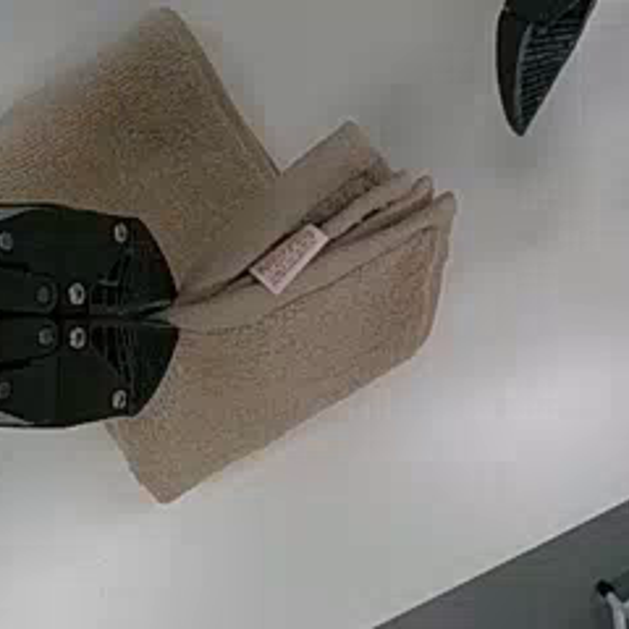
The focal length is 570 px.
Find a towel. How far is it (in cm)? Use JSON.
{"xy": [129, 140], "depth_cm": 29.4}
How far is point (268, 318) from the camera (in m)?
0.326
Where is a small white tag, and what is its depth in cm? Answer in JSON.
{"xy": [276, 268], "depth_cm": 30.5}
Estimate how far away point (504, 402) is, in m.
0.437
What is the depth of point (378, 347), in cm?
36.6
